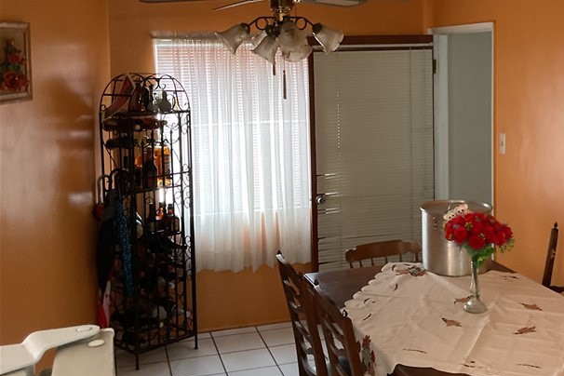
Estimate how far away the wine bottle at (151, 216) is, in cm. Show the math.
Edges: (151, 200), (150, 232)
Real size: about 20.4 cm
Apparent size = sqrt((151 - 150)^2 + (232 - 200)^2) = 32 px
Focal length: about 800 px
Depth = focal length * real size / apparent size = 800 * 20.4 / 32 = 510.0 cm
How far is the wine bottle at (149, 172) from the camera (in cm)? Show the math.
Edges: (149, 153), (151, 190)
Real size: about 23.2 cm
Apparent size = sqrt((151 - 149)^2 + (190 - 153)^2) = 37 px
Depth = focal length * real size / apparent size = 800 * 23.2 / 37 = 501.6 cm
